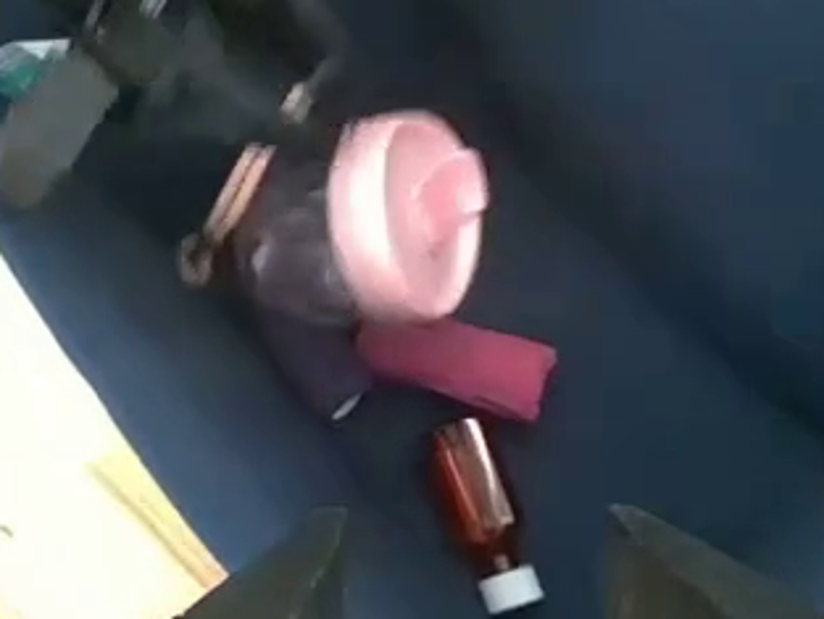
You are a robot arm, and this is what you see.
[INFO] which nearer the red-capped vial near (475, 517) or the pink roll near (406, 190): pink roll
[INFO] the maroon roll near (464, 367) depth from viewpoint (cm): 47.1
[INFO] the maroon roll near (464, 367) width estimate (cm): 4.3
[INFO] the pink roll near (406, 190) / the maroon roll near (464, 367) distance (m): 0.146
